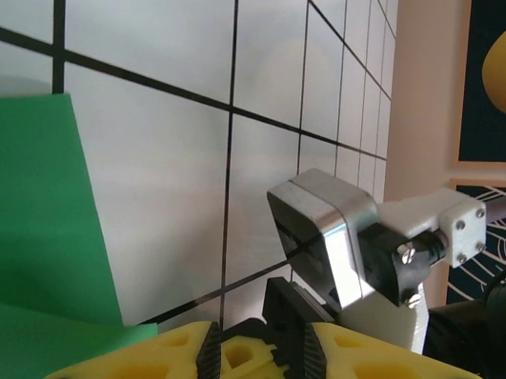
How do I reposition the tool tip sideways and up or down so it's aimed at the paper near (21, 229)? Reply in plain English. Translate 7.0 cm left and 1.7 cm up.
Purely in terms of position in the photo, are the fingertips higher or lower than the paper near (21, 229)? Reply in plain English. In the photo, the fingertips appear lower than the paper near (21, 229).
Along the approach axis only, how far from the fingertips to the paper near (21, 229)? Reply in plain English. 2.5 cm ahead.
